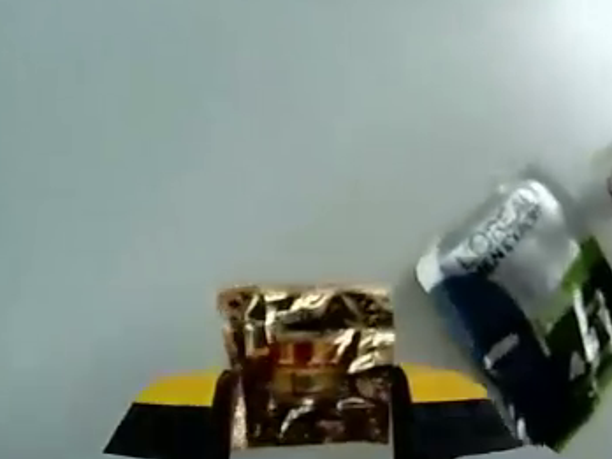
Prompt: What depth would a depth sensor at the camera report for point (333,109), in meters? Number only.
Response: 0.178

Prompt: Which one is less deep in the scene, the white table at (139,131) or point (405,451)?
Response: point (405,451)

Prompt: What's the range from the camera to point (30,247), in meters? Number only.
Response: 0.148

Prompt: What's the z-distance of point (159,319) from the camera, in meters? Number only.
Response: 0.150

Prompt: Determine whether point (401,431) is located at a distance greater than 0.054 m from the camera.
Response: Yes

